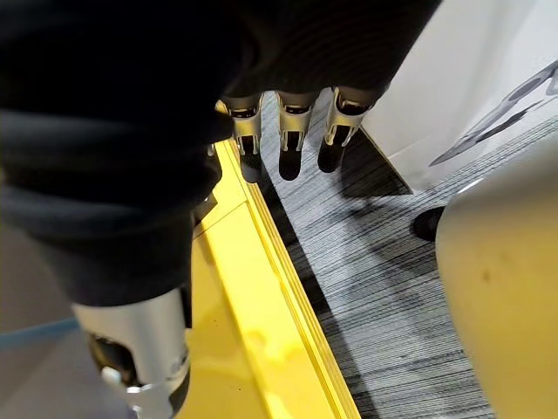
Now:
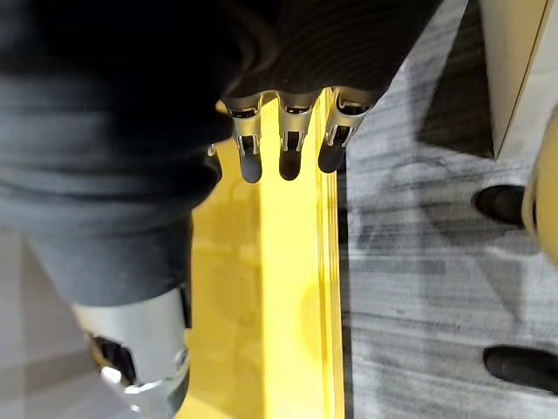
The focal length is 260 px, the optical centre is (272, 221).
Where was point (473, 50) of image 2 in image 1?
hidden
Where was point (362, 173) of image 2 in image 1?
[312, 237]
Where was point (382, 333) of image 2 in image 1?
[399, 385]
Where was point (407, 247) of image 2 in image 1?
[380, 290]
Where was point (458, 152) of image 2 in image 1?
[379, 197]
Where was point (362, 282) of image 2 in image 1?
[357, 338]
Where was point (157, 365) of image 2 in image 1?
on the gripper
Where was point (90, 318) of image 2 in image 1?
on the gripper
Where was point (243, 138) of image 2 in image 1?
on the gripper
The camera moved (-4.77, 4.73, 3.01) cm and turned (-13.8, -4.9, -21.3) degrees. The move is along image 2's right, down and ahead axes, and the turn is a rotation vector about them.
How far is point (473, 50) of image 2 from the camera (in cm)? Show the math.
Same point in image 1: hidden, so can't triangulate
Depth: about 47.4 cm
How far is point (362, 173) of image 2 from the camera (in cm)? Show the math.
Same point in image 1: (312, 237)
Lens distortion: small
With the camera's turn undone = (312, 237) rotated by (13.8, 4.9, 21.3) degrees = (338, 193)
Disparity in x = 338 - 362 = -24 px
Pixels from centre = 338 - 272 = 66 px
Depth = (focal length * move right - pixels from centre * move ahead) / disparity = (260 * (-4.77) - 66 * 3.01) / (-24) = (-1240.2 - 198.66) / (-24) = -1438.86 / (-24) = 60.0 cm
